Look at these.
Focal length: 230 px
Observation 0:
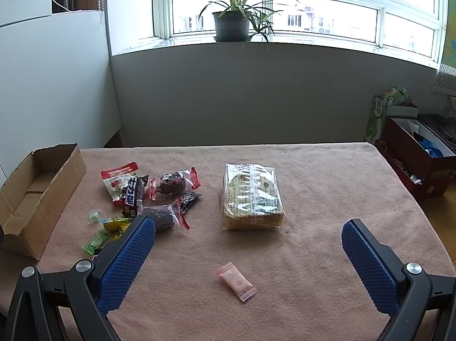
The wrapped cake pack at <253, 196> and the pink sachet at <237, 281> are 118mm apart.
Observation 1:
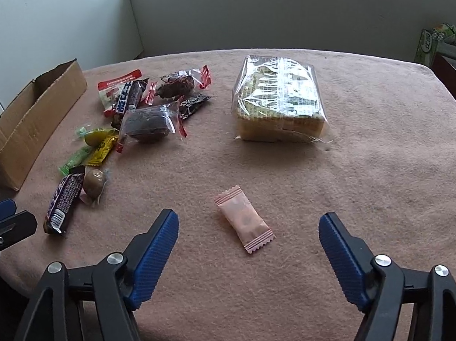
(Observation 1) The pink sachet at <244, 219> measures 20mm across.
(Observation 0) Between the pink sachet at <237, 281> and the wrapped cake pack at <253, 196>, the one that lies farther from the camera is the wrapped cake pack.
